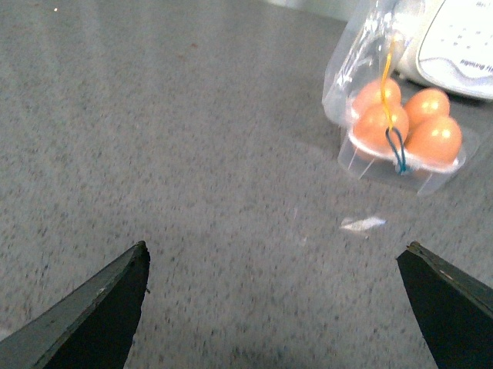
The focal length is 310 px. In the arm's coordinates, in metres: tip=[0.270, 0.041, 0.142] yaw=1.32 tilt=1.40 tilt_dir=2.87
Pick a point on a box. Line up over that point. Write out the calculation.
Box: pixel (370, 163)
Where the gripper would land: (243, 360)
Offset right in the image ≈ 0.104 m
Offset up in the image ≈ 0.150 m
Image right, in the arm's axes = (cos(yaw), sin(yaw)) = (cos(1.32), sin(1.32)) = (0.248, 0.969)
Image up, in the arm's axes = (-sin(yaw), cos(yaw)) = (-0.969, 0.248)
Move = offset right * image right + offset up * image up = 0.104 * (0.248, 0.969) + 0.150 * (-0.969, 0.248) = (-0.120, 0.138) m
Target = tip + move = (0.270, 0.041) + (-0.120, 0.138) = (0.150, 0.179) m
Length of the move = sqrt((-0.120)^2 + 0.138^2) = 0.183 m
Already lined up (within 0.02 m)? 0.183 >= 0.02, so no
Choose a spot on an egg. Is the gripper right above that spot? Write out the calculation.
Egg: pixel (435, 138)
Where the gripper would land: (243, 360)
Offset right in the image ≈ 0.148 m
Offset up in the image ≈ 0.149 m
Image right, in the arm's axes = (cos(yaw), sin(yaw)) = (cos(1.32), sin(1.32)) = (0.248, 0.969)
Image up, in the arm's axes = (-sin(yaw), cos(yaw)) = (-0.969, 0.248)
Move = offset right * image right + offset up * image up = 0.148 * (0.248, 0.969) + 0.149 * (-0.969, 0.248) = (-0.108, 0.180) m
Target = tip + move = (0.270, 0.041) + (-0.108, 0.180) = (0.162, 0.221) m
Length of the move = sqrt((-0.108)^2 + 0.180^2) = 0.210 m
Lined up (within 0.02 m)? 0.210 >= 0.02, so no
